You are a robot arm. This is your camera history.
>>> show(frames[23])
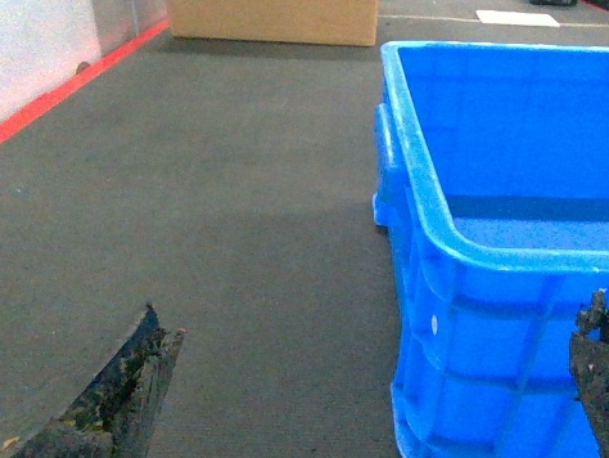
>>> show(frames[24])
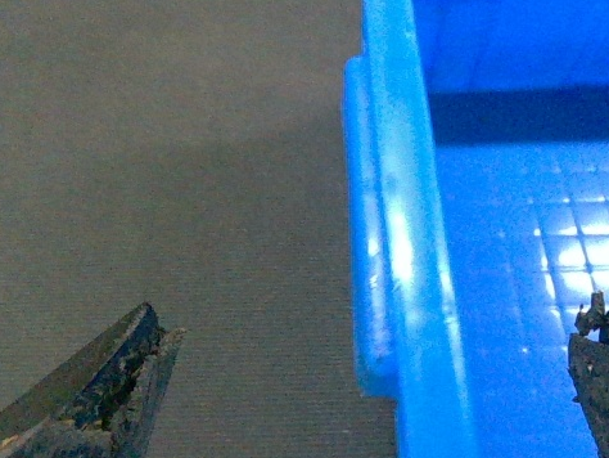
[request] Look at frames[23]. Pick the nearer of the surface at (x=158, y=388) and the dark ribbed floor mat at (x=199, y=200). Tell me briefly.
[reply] The nearer one is the surface at (x=158, y=388).
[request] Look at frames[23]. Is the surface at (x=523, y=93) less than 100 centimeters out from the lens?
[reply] yes
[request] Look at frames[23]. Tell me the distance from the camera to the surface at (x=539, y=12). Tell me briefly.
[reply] Around 146.2 centimeters.
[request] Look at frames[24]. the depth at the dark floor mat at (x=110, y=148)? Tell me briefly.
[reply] Looks like 35.9 centimeters.
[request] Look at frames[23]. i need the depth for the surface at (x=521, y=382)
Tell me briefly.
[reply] About 23.9 centimeters.
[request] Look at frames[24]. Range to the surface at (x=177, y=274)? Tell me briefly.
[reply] It's 30.8 centimeters away.
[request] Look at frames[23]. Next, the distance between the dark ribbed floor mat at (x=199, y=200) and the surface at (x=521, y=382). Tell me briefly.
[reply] Just about 41.1 centimeters.
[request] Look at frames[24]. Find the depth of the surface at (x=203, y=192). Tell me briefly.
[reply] The surface at (x=203, y=192) sits about 33.5 centimeters away.
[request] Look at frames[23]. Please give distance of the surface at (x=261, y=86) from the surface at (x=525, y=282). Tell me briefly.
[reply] About 75.2 centimeters.
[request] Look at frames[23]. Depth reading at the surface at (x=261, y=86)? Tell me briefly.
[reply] Its depth is about 89.2 centimeters.
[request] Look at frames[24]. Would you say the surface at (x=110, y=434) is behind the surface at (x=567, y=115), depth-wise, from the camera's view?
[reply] no
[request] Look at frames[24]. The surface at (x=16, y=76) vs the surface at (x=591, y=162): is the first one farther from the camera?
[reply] yes
